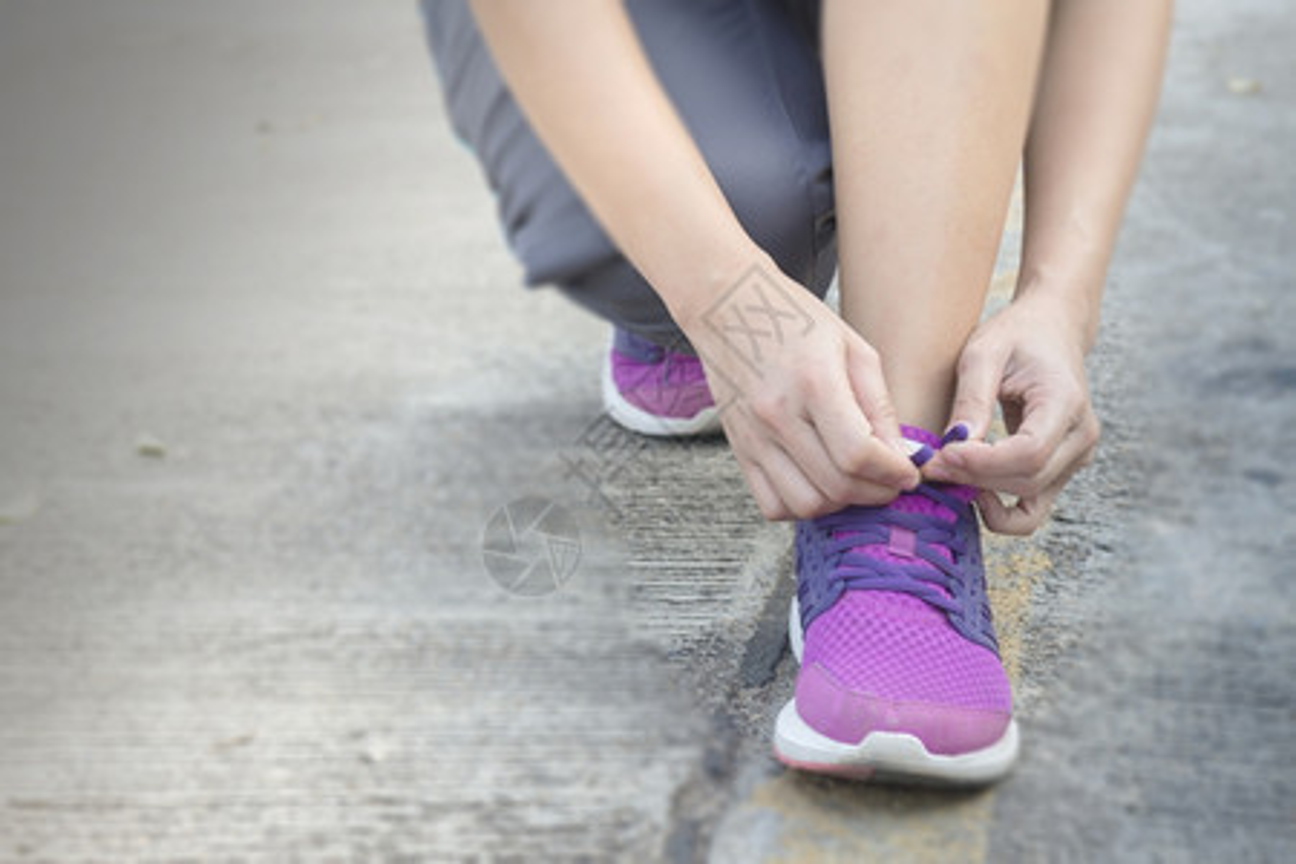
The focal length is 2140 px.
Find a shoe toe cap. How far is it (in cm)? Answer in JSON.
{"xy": [894, 715], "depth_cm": 88.1}
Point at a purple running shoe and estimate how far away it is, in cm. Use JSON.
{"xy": [897, 643], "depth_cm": 89.9}
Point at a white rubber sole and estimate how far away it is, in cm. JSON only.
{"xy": [885, 747], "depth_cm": 88.1}
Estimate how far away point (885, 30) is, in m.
0.920
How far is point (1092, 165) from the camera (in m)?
0.963
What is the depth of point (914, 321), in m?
0.906
